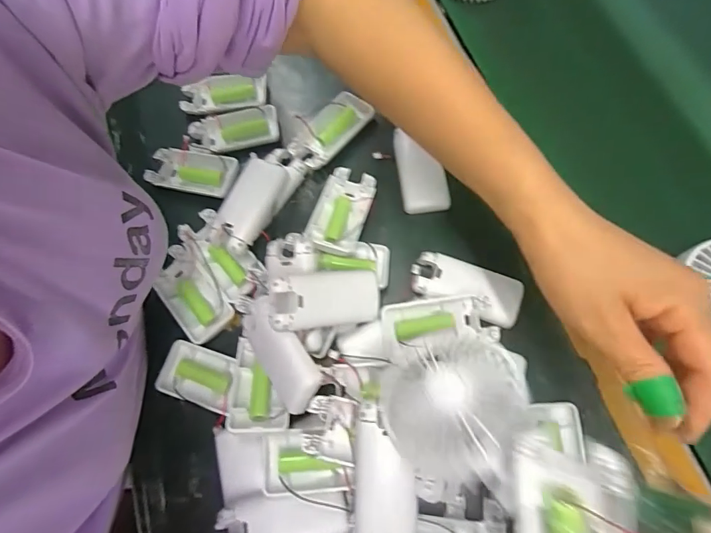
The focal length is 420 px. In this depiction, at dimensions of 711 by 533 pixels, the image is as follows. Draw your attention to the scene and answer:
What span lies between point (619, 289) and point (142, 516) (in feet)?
1.28

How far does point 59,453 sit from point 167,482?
0.14 m

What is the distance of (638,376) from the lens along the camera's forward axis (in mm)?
212

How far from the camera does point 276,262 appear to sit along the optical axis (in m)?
0.34

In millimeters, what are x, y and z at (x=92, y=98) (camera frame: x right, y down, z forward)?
(-152, -98, 238)

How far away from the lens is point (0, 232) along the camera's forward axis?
192 millimetres

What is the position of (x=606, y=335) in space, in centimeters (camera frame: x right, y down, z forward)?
(13.1, 3.6, 21.7)

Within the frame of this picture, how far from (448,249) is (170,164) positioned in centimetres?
30.2

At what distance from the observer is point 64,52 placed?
196 mm

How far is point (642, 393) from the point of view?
0.690 feet

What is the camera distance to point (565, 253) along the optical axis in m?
0.22

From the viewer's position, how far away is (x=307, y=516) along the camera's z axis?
1.033 ft

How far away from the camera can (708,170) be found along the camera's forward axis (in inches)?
16.06

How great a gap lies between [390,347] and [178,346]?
190 millimetres

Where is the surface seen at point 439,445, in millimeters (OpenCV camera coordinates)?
(47, 100, 236)

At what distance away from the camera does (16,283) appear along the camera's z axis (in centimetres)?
20.3

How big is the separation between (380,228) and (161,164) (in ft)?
0.78

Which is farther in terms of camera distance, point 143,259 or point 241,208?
point 241,208

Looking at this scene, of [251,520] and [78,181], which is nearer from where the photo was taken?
[78,181]

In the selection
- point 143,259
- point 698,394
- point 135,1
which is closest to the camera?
point 135,1

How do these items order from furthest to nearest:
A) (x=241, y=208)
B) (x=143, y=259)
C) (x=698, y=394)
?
1. (x=241, y=208)
2. (x=143, y=259)
3. (x=698, y=394)

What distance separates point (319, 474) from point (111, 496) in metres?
0.14

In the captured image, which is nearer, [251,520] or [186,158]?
[251,520]
